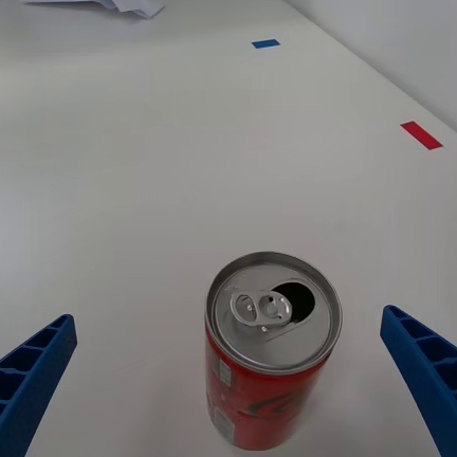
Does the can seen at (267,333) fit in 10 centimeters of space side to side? yes
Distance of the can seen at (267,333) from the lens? 15.0 centimeters
